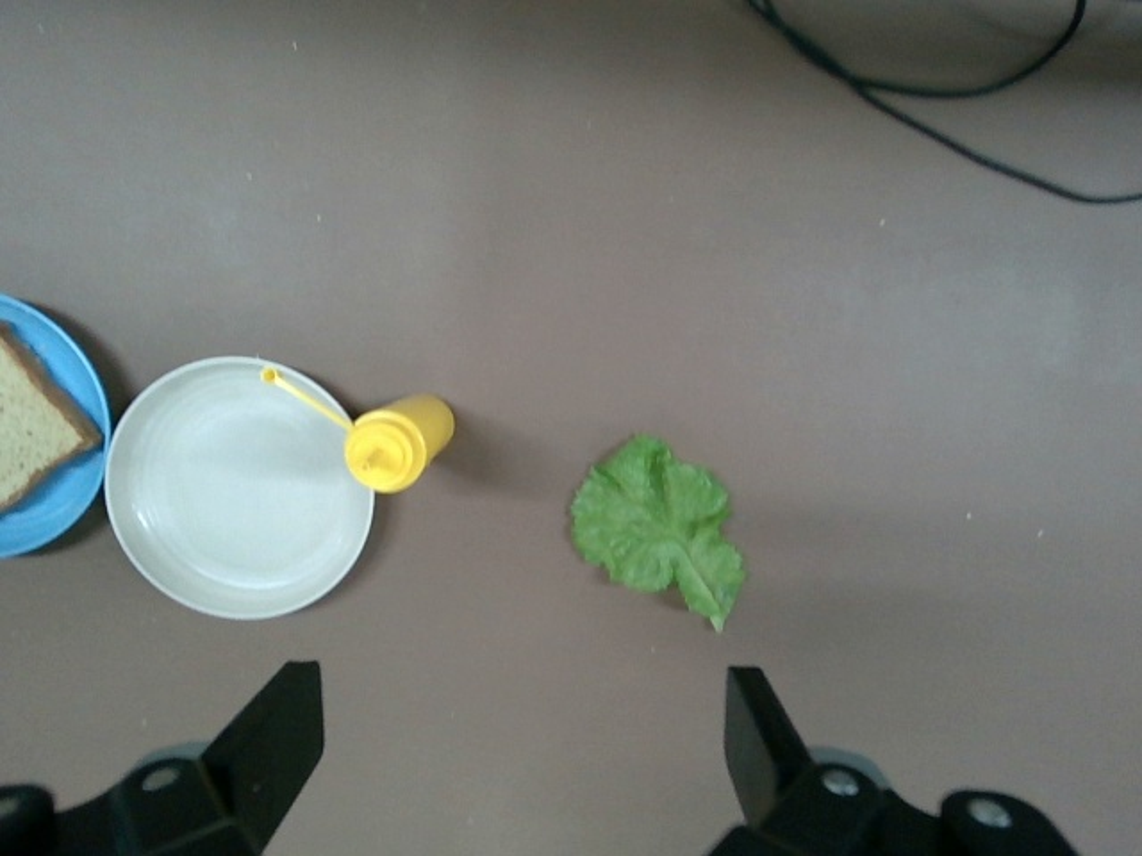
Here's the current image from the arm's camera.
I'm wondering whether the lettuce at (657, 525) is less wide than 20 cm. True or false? True.
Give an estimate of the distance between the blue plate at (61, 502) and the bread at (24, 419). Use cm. That's roughly 7 cm.
